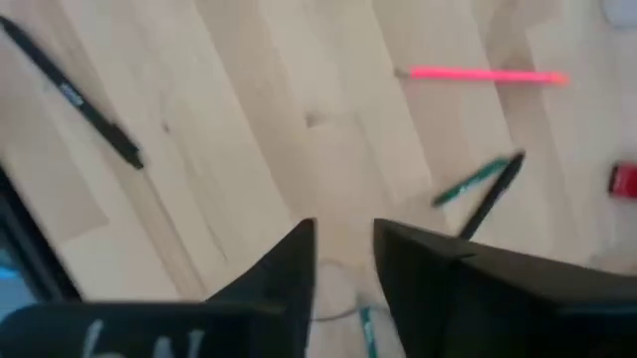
For this image, determine the depth of the surface at column 393, row 77. Use a full sentence. Along the camera's viewing axis, the surface at column 393, row 77 is 29.9 cm out.
For this image, determine the depth of the surface at column 395, row 167. Use a full sentence. Along the camera's viewing axis, the surface at column 395, row 167 is 31.1 cm out.
For this image, determine the depth of the surface at column 587, row 258. Use a full sentence. Along the camera's viewing axis, the surface at column 587, row 258 is 36.6 cm out.
For this image, determine the depth of the surface at column 485, row 176. Use a full sentence. Along the camera's viewing axis, the surface at column 485, row 176 is 32.7 cm out.
For this image, determine the depth of the surface at column 197, row 54. Use a full sentence. Along the camera's viewing axis, the surface at column 197, row 54 is 26.8 cm out.
For this image, determine the depth of the surface at column 605, row 237. Use a full sentence. Along the camera's viewing axis, the surface at column 605, row 237 is 36.7 cm out.
Let me know the depth of the surface at column 178, row 181. Use a full sentence. Relative to the camera, the surface at column 178, row 181 sits at a depth of 27.9 cm.
So how far is the surface at column 197, row 54 from the surface at column 395, row 167? Use a full sentence. The distance separating the surface at column 197, row 54 and the surface at column 395, row 167 is roughly 20.3 cm.
